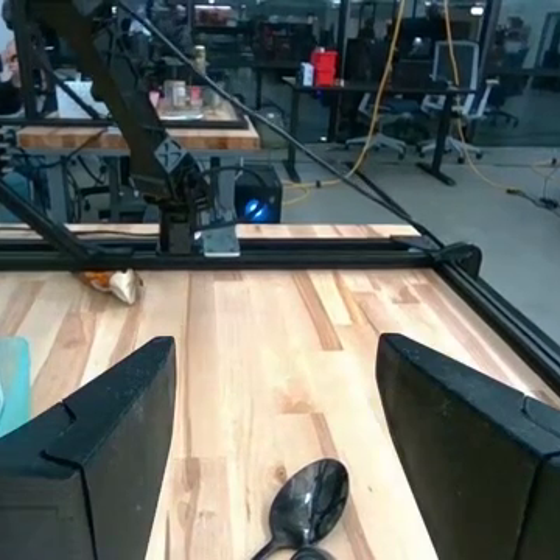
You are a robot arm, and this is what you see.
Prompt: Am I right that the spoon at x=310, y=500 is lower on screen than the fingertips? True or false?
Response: true

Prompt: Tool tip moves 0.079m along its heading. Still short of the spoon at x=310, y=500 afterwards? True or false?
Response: true

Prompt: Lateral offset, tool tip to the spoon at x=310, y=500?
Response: right 0.037m

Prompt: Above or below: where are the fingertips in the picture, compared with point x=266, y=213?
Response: below

